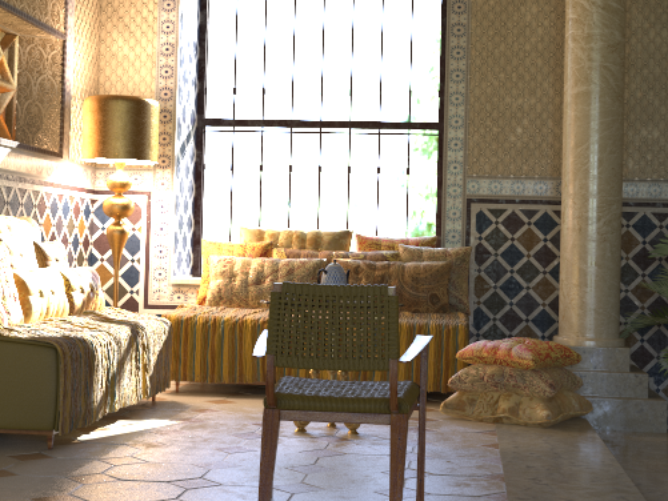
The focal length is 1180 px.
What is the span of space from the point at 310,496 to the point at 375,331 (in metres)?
1.34

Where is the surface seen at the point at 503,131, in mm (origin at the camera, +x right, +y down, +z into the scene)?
(1735, -1223, 12025)

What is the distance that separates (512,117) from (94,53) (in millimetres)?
4399

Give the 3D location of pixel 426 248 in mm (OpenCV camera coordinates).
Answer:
(917, -22, 11737)

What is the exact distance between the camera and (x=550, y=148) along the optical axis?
1197 centimetres

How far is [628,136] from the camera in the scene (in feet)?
39.0

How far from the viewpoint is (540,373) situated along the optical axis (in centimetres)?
958

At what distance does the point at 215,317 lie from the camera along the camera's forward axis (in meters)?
11.0

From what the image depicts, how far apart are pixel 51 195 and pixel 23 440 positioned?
3570mm

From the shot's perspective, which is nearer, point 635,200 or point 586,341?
point 586,341

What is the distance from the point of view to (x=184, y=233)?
42.4 ft

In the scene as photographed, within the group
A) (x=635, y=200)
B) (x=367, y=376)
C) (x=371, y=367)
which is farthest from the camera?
(x=635, y=200)

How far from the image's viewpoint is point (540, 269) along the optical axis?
39.3ft

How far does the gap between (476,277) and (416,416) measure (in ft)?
8.34

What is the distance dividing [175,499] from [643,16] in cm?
770

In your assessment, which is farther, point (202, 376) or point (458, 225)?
point (458, 225)

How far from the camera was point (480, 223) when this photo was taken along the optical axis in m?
12.1

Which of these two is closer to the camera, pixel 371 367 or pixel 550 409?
pixel 371 367

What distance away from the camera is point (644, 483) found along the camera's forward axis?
8194 mm

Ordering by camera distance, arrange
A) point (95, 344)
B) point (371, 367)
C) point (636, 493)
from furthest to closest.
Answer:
point (95, 344), point (636, 493), point (371, 367)

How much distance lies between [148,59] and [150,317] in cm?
339

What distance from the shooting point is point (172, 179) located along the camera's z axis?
12.4m

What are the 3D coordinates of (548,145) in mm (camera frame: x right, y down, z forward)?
(2189, -1068, 11966)
